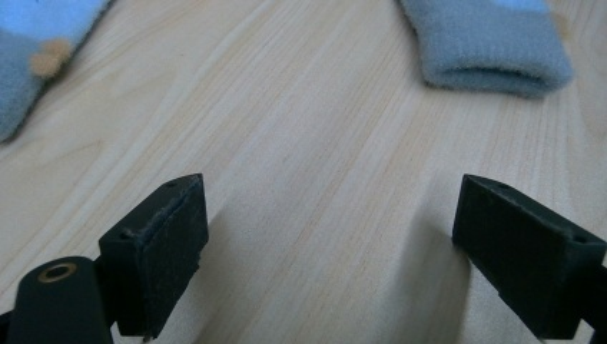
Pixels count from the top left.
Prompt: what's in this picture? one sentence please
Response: two black gripper jaws are open over a light wood-grain surface, with fuzzy blue-grey knitted fabric items with tan patches at the top left and top right.

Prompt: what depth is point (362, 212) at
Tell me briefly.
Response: I'd estimate 10.5 centimeters.

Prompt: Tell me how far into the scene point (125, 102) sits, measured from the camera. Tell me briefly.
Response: It's about 12.8 centimeters away.

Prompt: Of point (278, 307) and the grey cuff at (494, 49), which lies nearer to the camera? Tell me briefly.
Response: Going with point (278, 307).

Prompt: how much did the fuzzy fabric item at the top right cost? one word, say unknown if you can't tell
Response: unknown

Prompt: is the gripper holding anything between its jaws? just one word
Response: no

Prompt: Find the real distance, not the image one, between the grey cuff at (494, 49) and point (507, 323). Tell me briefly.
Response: Straight line: 9.7 centimeters.

